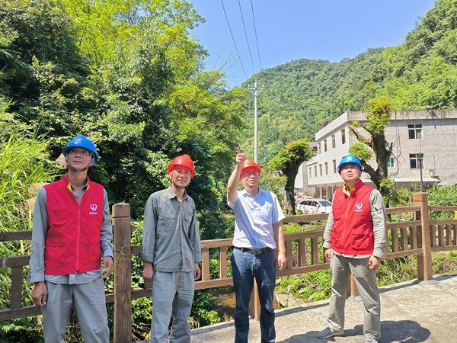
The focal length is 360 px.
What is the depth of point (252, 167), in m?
3.375
